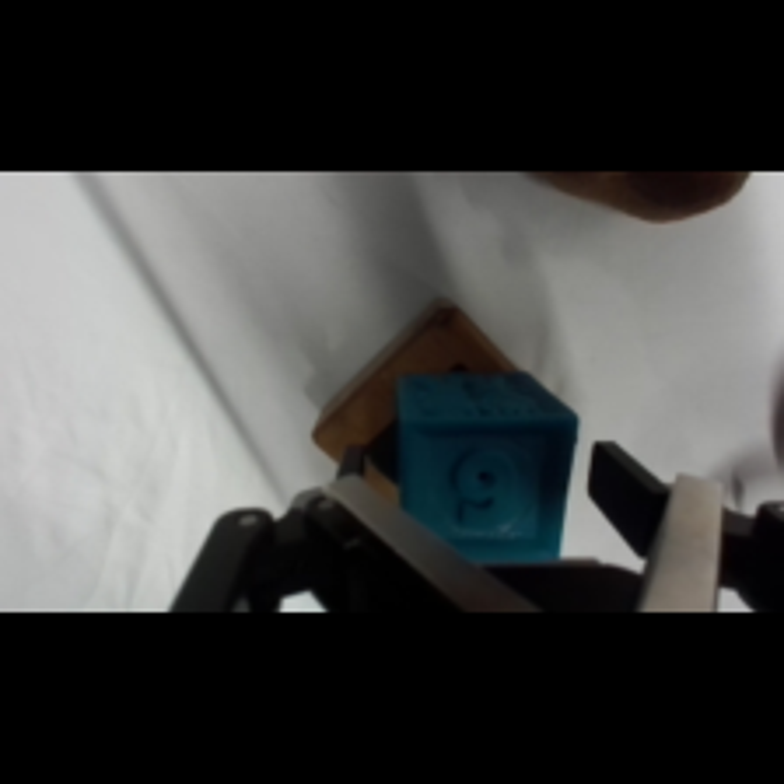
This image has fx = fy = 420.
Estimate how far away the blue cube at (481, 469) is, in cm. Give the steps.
Physical size ≈ 5.7 cm
Edges: (400, 469), (568, 469)
Size in pixels = 568 - 400 = 168 px
Depth = focal length · physical size / size in pixels = 420 · 5.7 / 168 = 14.2 cm
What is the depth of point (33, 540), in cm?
25.5
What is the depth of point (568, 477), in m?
0.145
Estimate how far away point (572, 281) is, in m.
0.205
